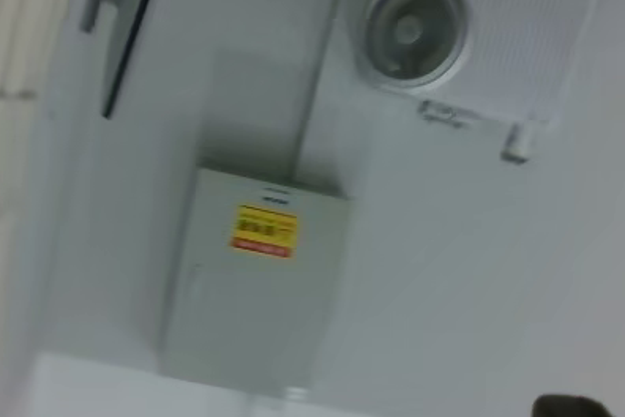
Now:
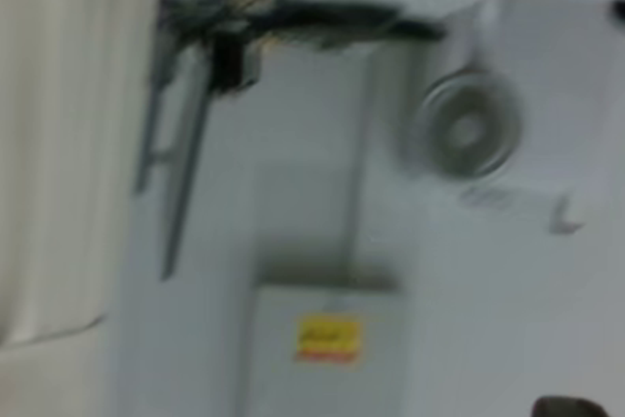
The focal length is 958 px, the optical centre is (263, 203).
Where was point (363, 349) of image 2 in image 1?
[296, 250]
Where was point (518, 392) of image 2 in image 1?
[441, 311]
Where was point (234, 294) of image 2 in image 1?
[174, 178]
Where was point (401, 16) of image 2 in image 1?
out of view
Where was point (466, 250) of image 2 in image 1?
[412, 164]
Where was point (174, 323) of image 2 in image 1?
[109, 198]
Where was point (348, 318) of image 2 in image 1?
[285, 216]
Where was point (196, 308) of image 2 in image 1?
[133, 187]
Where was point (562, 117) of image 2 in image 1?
[528, 41]
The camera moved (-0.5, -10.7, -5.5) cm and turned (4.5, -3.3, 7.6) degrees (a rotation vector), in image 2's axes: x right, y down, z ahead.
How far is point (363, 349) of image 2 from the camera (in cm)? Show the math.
Same point in image 1: (296, 250)
Lens distortion: small
Without the rotation = (296, 250) rotated by (-4.5, 3.3, -7.6) degrees = (363, 317)
Shift in y = 317 - 349 = -32 px
Pixels from centre = 317 - 203 = 114 px
Depth = (focal length * move down - pixels from centre * move ahead) / shift = (958 * (-10.7) - 114 * (-5.5)) / (-32) = (-10250.6 - (-627)) / (-32) = -9623.6 / (-32) = 300.7 cm
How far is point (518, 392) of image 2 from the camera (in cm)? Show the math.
Same point in image 1: (441, 311)
Lens distortion: small
Without the rotation = (441, 311) rotated by (-4.5, 3.3, -7.6) degrees = (519, 361)
Shift in y = 361 - 392 = -31 px
Pixels from centre = 361 - 203 = 158 px
Depth = (focal length * move down - pixels from centre * move ahead) / shift = (958 * (-10.7) - 158 * (-5.5)) / (-31) = (-10250.6 - (-869)) / (-31) = -9381.6 / (-31) = 302.6 cm
